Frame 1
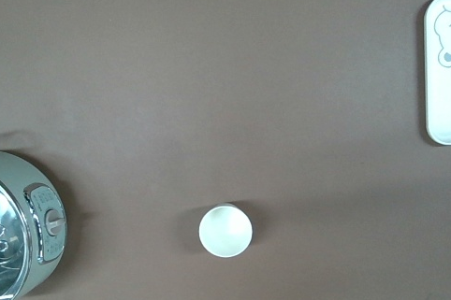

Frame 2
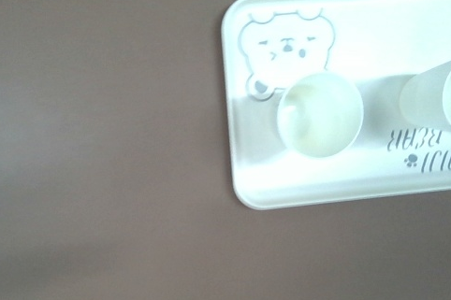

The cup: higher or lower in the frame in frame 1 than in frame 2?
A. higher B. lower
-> B. lower
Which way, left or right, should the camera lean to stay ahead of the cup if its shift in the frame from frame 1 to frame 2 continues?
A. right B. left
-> A. right
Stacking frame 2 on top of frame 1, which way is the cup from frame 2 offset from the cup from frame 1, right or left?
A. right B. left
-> A. right
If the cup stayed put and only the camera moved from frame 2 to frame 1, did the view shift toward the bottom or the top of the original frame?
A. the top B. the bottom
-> A. the top
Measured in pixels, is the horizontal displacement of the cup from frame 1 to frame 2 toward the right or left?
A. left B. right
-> B. right
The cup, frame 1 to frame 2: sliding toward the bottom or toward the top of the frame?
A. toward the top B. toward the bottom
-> A. toward the top
